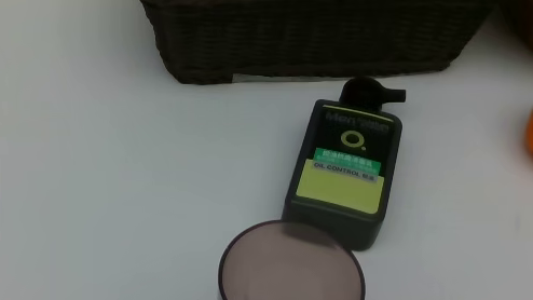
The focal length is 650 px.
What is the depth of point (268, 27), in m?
0.484
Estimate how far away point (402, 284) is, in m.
0.428
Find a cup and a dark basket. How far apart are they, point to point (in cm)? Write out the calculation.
Cup: at (291, 284), depth ≈ 36.0 cm
Dark basket: at (227, 19), depth ≈ 47.4 cm
Gap across the image ≈ 18.3 cm
Depth gap = 47.4 - 36.0 = 11.4 cm
Total distance = √(gap across the image² + depth gap²) = √(18.3² + 11.4²) = 21.6 cm
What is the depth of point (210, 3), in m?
0.453
